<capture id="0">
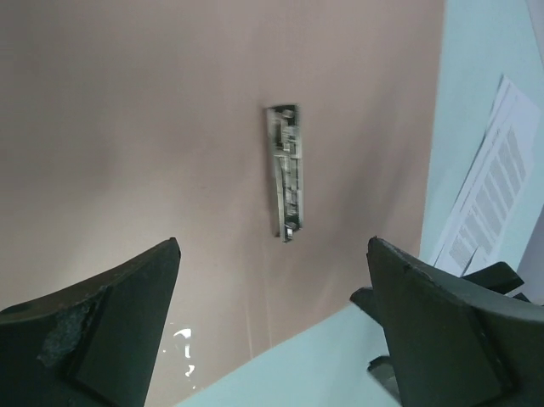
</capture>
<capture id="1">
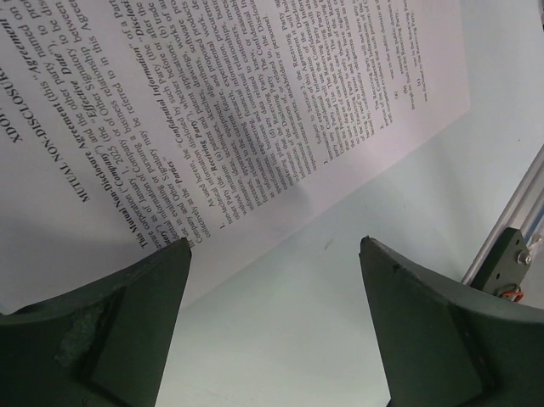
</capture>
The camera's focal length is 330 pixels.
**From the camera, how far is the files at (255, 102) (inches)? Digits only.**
6.1

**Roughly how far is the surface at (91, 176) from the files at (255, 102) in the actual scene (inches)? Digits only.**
3.0

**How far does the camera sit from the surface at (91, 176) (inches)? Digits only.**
5.0

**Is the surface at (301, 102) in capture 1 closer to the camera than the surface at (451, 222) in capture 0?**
Yes

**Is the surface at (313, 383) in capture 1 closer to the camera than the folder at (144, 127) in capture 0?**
No

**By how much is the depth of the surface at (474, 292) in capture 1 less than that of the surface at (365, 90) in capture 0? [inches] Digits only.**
7.7

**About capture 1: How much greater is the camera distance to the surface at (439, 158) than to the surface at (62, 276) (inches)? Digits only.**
4.4

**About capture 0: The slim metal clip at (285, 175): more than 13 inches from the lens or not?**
No

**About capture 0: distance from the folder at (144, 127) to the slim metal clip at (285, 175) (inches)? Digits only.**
4.2

